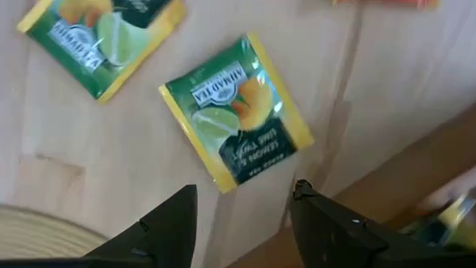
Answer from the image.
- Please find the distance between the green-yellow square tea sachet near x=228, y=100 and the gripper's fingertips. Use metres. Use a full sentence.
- The green-yellow square tea sachet near x=228, y=100 is located 0.073 m from the end effector's fingertips.
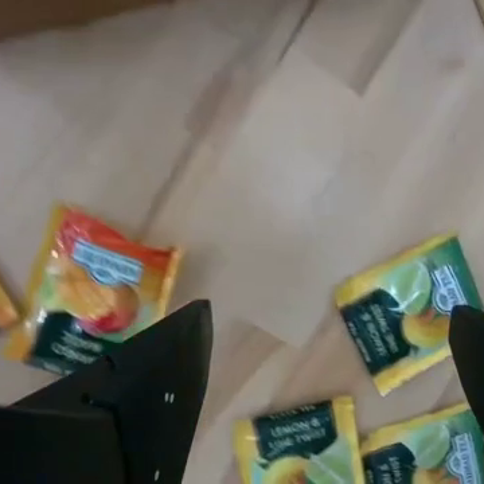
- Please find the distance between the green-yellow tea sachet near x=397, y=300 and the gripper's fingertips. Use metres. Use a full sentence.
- The green-yellow tea sachet near x=397, y=300 is located 0.133 m from the end effector's fingertips.
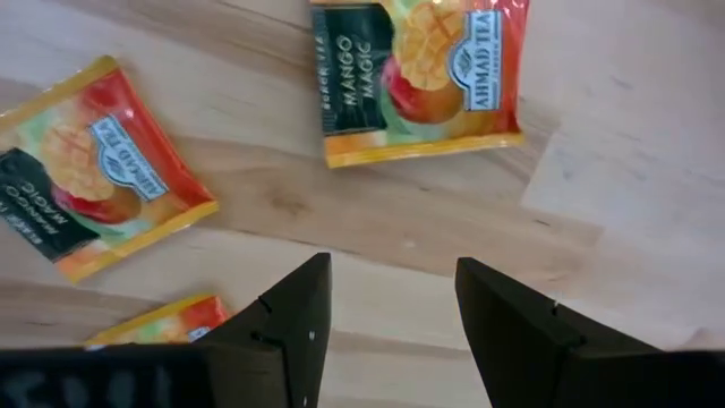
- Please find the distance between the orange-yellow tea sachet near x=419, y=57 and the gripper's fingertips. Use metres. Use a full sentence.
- The orange-yellow tea sachet near x=419, y=57 is located 0.073 m from the end effector's fingertips.
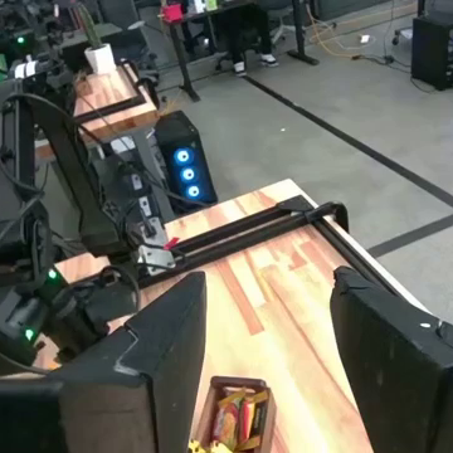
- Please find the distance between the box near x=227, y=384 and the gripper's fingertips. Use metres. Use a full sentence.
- The box near x=227, y=384 is located 0.435 m from the end effector's fingertips.
